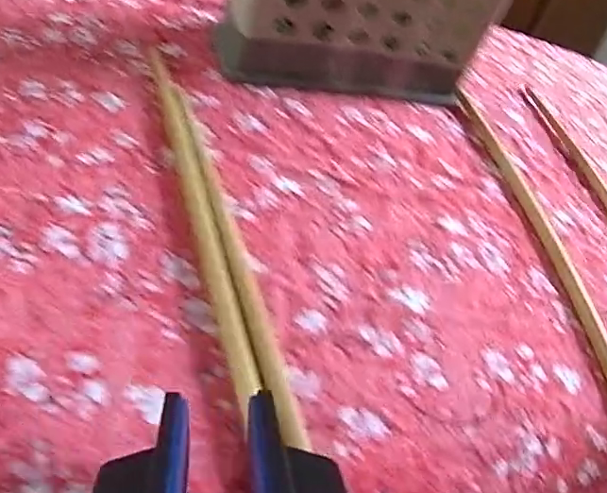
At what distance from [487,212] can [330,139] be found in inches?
3.01

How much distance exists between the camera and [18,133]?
197 millimetres

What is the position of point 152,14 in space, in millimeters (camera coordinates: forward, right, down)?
(284, -77, -124)

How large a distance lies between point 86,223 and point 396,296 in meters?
0.106

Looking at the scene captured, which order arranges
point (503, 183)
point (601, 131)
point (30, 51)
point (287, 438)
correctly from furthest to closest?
point (601, 131)
point (503, 183)
point (30, 51)
point (287, 438)

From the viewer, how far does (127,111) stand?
223mm

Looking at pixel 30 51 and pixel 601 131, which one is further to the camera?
pixel 601 131

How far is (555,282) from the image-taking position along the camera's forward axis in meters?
0.233

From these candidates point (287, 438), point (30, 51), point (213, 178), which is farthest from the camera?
point (30, 51)

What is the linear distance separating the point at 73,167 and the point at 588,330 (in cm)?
21.0

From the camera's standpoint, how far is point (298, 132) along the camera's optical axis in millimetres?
247

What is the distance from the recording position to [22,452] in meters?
0.123

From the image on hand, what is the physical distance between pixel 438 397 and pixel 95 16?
241 millimetres

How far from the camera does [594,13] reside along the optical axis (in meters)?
1.753

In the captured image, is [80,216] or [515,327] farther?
[515,327]

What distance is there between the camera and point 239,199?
0.206m

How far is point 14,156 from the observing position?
0.620 feet

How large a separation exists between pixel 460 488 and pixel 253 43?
0.648 feet

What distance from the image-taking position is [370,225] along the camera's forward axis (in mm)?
218

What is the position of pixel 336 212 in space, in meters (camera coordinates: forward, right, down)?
(0.219, 0.013, -0.013)

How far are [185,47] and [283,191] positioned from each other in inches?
4.16

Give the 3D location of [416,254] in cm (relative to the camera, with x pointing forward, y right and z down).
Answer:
(21.5, 4.2, 0.3)

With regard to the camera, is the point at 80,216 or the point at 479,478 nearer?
the point at 479,478
